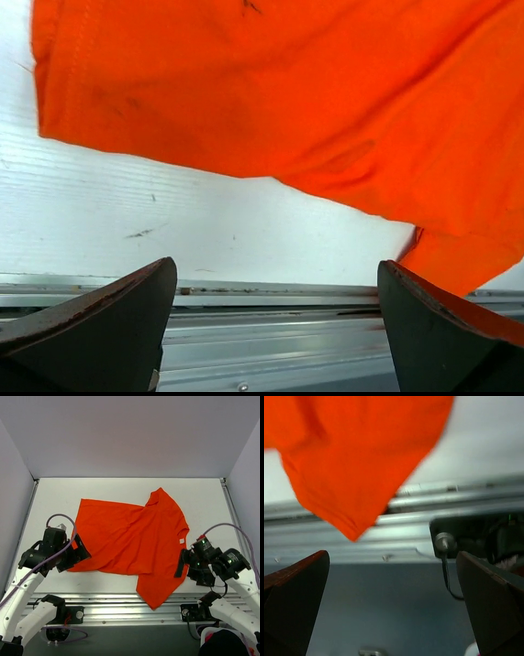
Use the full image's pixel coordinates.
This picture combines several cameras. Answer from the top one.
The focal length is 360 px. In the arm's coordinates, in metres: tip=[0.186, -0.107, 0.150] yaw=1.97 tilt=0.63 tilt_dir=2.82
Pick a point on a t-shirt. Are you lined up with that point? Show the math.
T-shirt: at (347, 101)
Going straight down, the gripper lands at: (202, 175)
Gap right in the image ≈ 0.117 m
Gap up in the image ≈ 0.048 m
Image right, in the arm's axes = (cos(yaw), sin(yaw)) = (cos(1.97), sin(1.97)) = (-0.389, 0.921)
Image up, in the arm's axes = (-sin(yaw), cos(yaw)) = (-0.921, -0.389)
Move = gap right × image right + gap up × image up = 0.117 × (-0.389, 0.921) + 0.048 × (-0.921, -0.389) = (-0.090, 0.089) m
Goal = tip + move = (0.186, -0.107) + (-0.090, 0.089) = (0.096, -0.018) m
Distance to move = √((-0.090)² + 0.089²) = 0.127 m
Lined up (within 0.02 m)? 0.127 ≥ 0.02, so no
